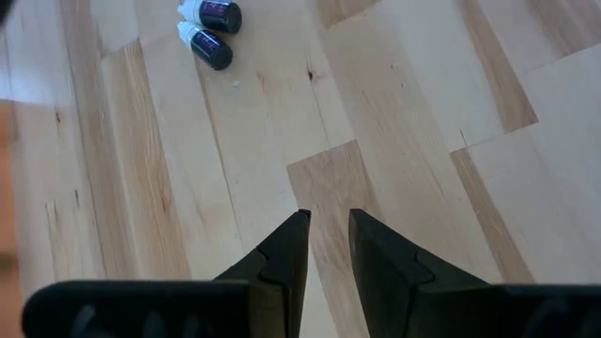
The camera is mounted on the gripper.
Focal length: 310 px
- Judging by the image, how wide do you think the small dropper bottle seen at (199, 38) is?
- 0.018 m.
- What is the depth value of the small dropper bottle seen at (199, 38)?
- 0.202 m.
